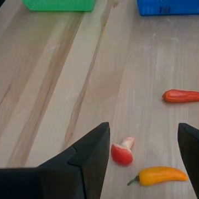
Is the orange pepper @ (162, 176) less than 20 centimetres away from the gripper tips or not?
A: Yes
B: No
A
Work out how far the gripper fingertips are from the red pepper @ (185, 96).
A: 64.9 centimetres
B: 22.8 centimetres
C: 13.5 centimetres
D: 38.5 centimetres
C
